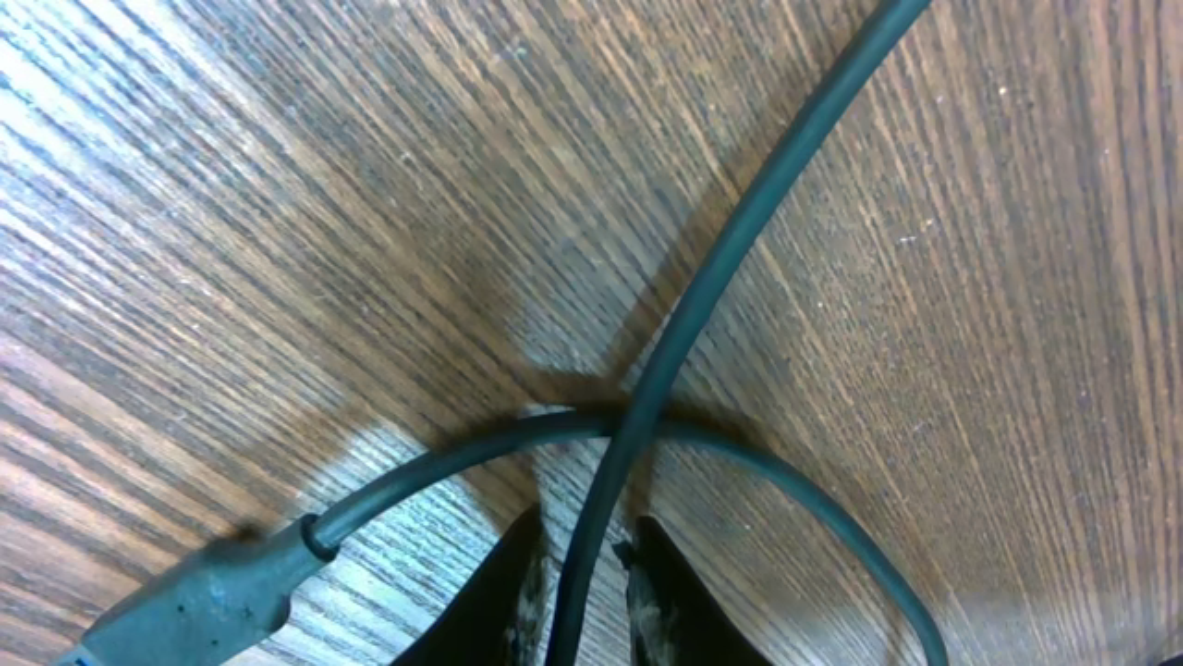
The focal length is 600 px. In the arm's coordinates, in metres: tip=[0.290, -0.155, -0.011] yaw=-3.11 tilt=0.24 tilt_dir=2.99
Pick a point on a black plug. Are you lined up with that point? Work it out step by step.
Black plug: pixel (211, 607)
Spot straight below the gripper: (586, 547)
Error right in the image ≈ -0.052 m
Error up in the image ≈ 0.005 m, after correcting for the viewing angle (in raw pixels, the point is below the landing spot)
Image right, in the arm's axes = (cos(yaw), sin(yaw)) = (cos(-3.11), sin(-3.11)) = (-1.000, -0.032)
Image up, in the arm's axes = (-sin(yaw), cos(yaw)) = (0.032, -1.000)
Move = error right × image right + error up × image up = -0.052 × (-1.000, -0.032) + 0.005 × (0.032, -1.000) = (0.052, -0.003) m
New position = tip + move = (0.290, -0.155) + (0.052, -0.003) = (0.342, -0.158) m
Length of the move = √(0.052² + (-0.003)²) = 0.052 m
Lined up (within 0.02 m)? 0.052 ≥ 0.02, so no
